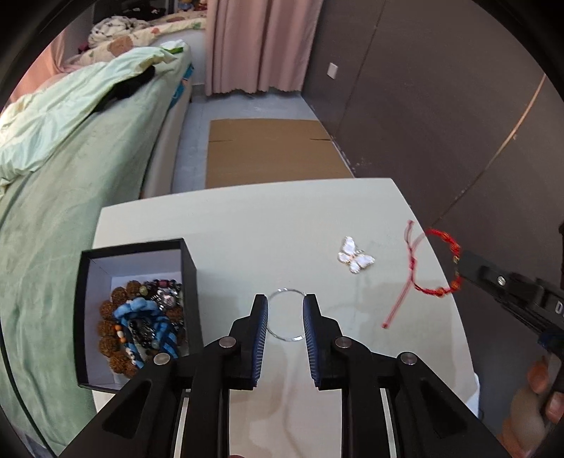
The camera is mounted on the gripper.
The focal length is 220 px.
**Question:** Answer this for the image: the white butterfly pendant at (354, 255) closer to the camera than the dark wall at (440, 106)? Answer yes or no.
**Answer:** Yes

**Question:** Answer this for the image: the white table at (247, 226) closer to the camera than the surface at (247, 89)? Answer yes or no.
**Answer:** Yes

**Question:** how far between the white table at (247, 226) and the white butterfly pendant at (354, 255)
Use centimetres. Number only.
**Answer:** 12.4

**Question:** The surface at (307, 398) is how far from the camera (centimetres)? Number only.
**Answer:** 15.8

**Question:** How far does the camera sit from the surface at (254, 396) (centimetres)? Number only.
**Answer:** 15.3

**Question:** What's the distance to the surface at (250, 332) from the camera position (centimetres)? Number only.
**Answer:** 8.5

